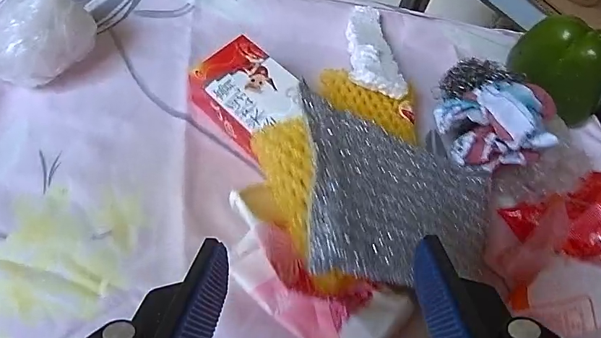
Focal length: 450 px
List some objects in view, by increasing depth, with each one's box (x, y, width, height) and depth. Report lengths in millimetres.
1. yellow mesh cloth: [251, 70, 165, 225], 186 mm
2. crumpled blue patterned cloth: [434, 81, 125, 90], 213 mm
3. red and white box: [189, 35, 114, 124], 226 mm

